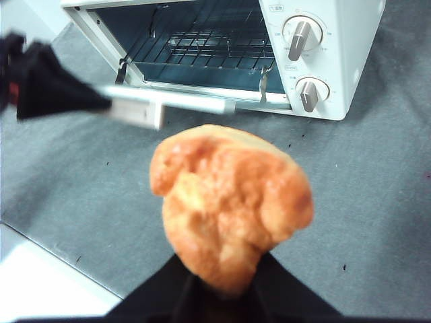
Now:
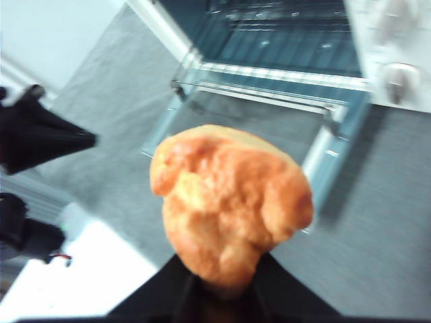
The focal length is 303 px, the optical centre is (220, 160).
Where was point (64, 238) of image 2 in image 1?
out of view
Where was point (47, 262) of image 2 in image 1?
out of view
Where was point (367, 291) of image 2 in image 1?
[295, 273]
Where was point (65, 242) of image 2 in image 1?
out of view
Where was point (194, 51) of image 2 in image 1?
[137, 69]
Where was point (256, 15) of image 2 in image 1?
[194, 41]
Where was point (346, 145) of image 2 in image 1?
hidden
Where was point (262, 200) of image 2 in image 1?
moved
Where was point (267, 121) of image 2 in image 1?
hidden
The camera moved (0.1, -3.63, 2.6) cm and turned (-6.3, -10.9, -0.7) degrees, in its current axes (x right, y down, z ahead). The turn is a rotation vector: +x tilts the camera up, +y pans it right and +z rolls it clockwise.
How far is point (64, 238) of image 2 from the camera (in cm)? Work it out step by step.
Match in image 1: out of view, so can't triangulate
Estimated depth ≈ 53.0 cm
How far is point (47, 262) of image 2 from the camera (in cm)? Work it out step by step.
Match in image 1: out of view, so can't triangulate
Estimated depth ≈ 51.7 cm
